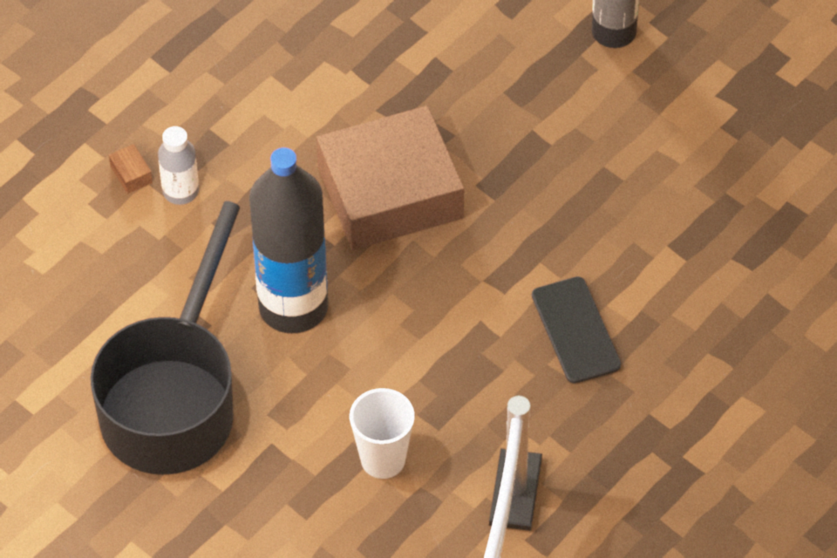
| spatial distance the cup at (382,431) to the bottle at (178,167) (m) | 0.44 |
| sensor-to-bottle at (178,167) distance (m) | 4.14 |
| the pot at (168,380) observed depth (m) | 4.05 |
